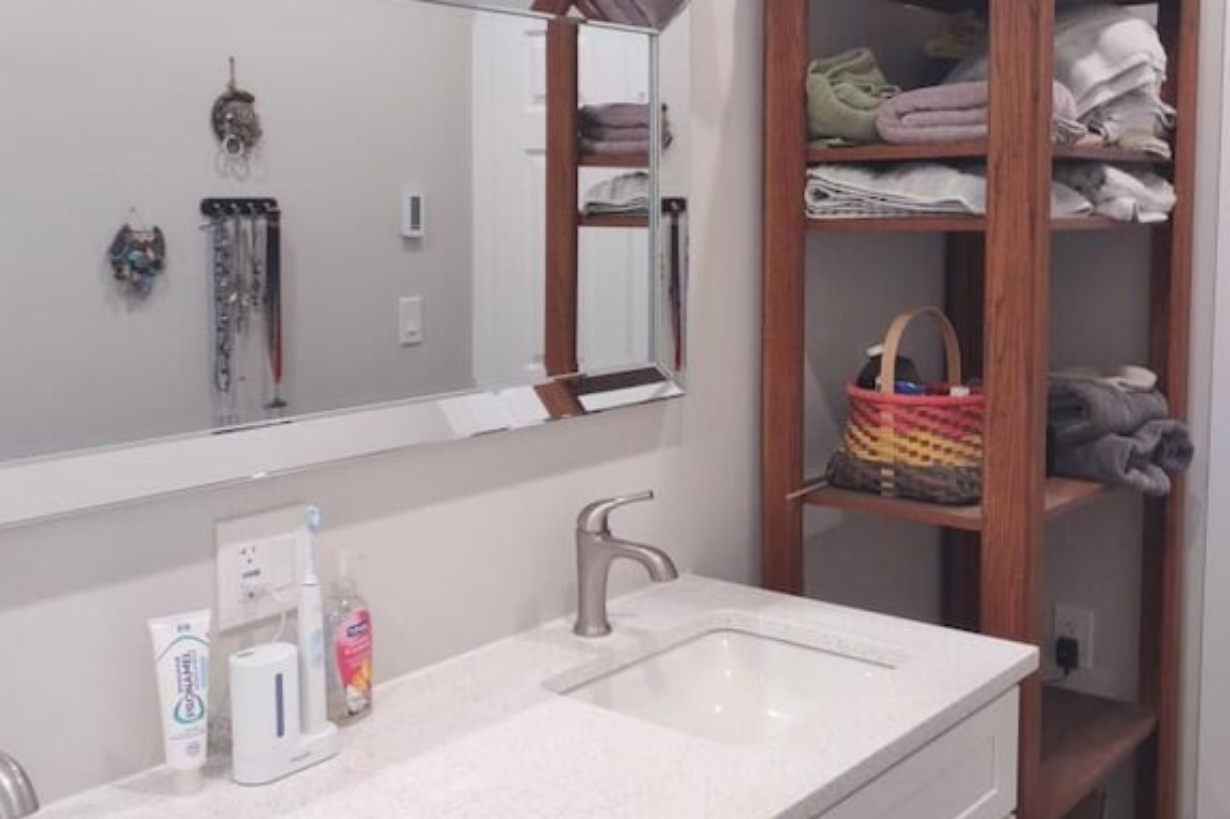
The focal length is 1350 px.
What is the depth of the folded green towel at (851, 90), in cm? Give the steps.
Endpoints: (852, 49), (852, 145)
Actual span ≈ 14.9 cm
Span in pixels = 145 − 49 = 96 px
Distance = focal length × actual span / span in pixels = 1350 × 14.9 / 96 = 209.5 cm
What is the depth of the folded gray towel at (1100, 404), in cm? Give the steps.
Endpoints: (1047, 408), (1167, 408)
Actual span ≈ 19.9 cm
Span in pixels = 1167 − 1047 = 120 px
Distance = focal length × actual span / span in pixels = 1350 × 19.9 / 120 = 223.9 cm
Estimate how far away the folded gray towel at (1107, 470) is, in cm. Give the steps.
Endpoints: (1059, 450), (1175, 476)
Actual span ≈ 19.5 cm
Span in pixels = √((1175 − 1059)² + (476 − 450)²) = 119 px
Distance = focal length × actual span / span in pixels = 1350 × 19.5 / 119 = 221.2 cm
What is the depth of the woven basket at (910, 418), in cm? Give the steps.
Endpoints: (919, 308), (919, 502)
Actual span ≈ 29.5 cm
Span in pixels = 502 − 308 = 194 px
Distance = focal length × actual span / span in pixels = 1350 × 29.5 / 194 = 205.3 cm
